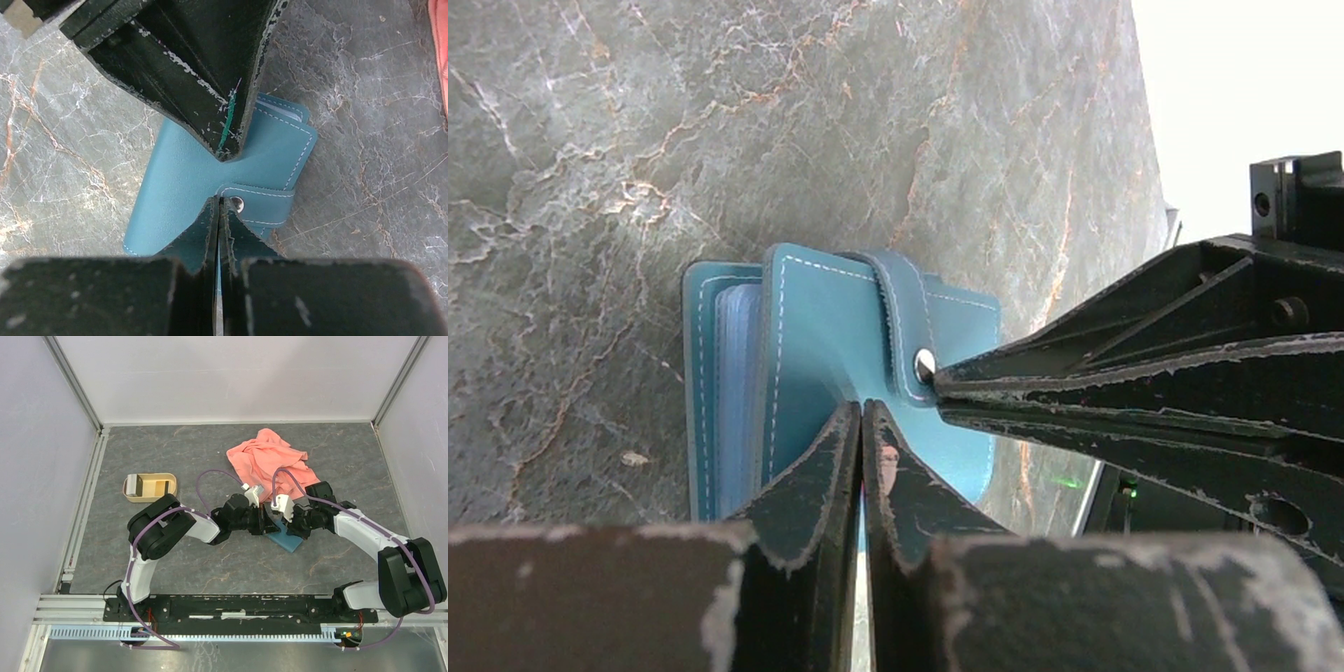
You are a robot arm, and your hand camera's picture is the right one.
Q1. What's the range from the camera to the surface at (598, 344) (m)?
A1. About 0.118 metres.

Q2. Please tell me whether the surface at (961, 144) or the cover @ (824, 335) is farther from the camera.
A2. The surface at (961, 144).

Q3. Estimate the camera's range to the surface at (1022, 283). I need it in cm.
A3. About 28.5 centimetres.

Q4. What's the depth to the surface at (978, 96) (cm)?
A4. About 24.9 centimetres.

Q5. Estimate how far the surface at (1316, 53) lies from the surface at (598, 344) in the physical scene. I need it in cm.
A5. About 52.1 centimetres.

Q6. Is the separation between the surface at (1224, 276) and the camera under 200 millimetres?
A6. Yes.

